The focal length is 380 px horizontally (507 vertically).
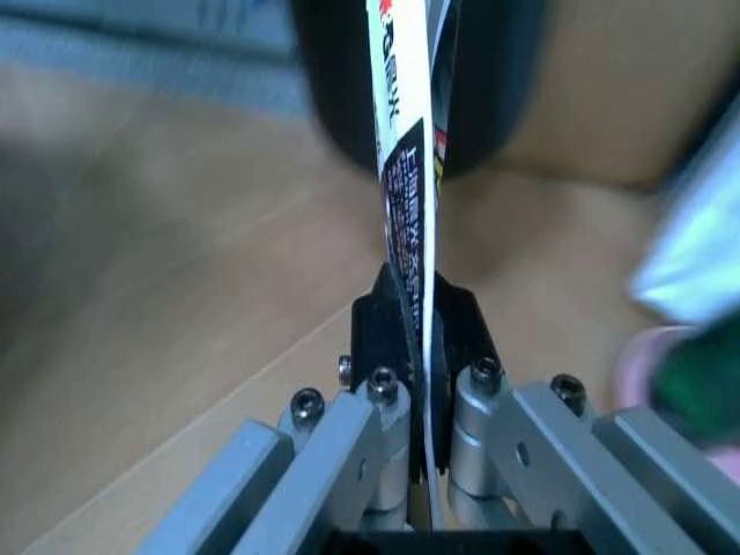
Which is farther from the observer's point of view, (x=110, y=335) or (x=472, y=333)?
(x=110, y=335)

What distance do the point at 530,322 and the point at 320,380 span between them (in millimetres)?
236

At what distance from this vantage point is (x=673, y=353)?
35.0cm

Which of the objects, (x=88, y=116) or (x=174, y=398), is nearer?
(x=174, y=398)

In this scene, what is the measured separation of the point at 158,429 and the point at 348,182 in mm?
310

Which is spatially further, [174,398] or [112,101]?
[112,101]

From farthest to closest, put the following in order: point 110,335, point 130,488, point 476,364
point 110,335
point 130,488
point 476,364

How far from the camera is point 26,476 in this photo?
279 mm

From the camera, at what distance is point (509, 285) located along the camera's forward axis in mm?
436

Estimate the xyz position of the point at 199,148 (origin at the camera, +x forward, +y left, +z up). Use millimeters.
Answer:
(497, 223, 135)

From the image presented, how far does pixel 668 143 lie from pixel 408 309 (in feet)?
1.930

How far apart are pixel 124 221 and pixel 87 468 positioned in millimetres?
211

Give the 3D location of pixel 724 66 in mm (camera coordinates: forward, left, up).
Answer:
(444, -434, 196)

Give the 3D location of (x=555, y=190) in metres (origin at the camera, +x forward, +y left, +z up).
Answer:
(0.536, -0.275, 0.100)

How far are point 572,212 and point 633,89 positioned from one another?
0.133 meters

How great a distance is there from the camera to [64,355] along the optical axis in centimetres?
32.9

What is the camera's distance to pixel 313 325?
0.380 m

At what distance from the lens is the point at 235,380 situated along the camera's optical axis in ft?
1.115

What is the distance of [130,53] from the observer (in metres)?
0.578

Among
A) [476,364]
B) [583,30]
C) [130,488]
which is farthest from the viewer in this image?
[583,30]

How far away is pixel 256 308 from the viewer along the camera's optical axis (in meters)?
0.381

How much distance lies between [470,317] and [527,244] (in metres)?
0.407

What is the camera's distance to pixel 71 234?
39.6 centimetres
